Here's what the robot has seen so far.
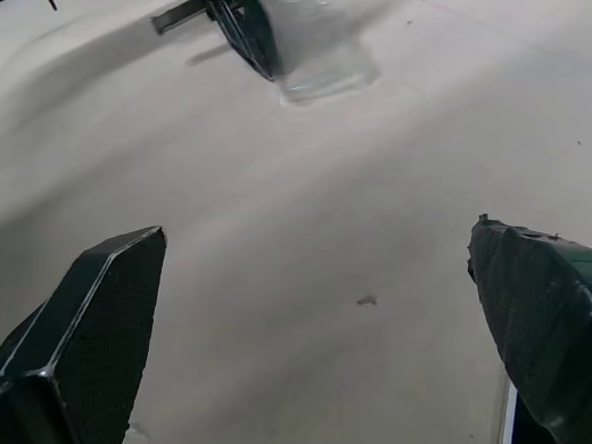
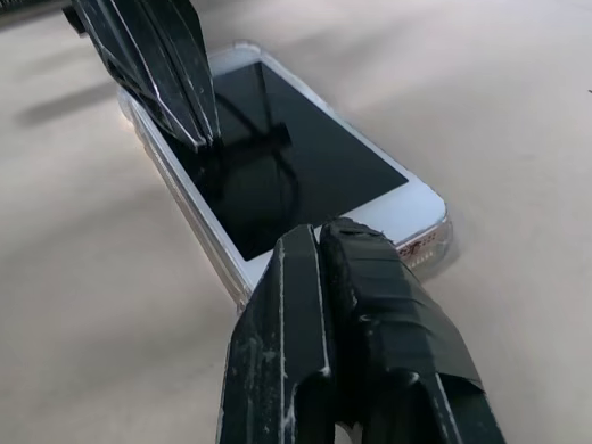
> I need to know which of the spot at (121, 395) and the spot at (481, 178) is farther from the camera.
spot at (481, 178)
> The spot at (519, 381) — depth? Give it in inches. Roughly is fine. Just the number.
4
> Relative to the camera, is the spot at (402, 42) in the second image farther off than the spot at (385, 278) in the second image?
Yes
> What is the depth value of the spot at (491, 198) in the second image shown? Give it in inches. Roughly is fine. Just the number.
6
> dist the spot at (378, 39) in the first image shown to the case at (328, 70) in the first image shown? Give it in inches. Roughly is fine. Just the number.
2
